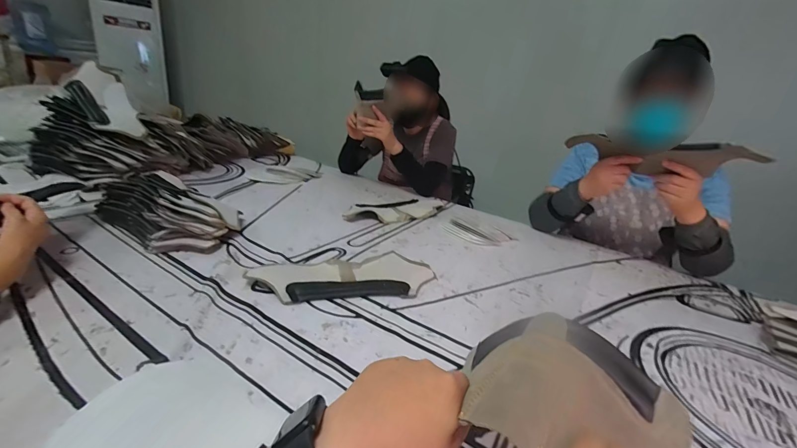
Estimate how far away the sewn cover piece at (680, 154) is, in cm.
77.6
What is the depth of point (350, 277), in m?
0.71
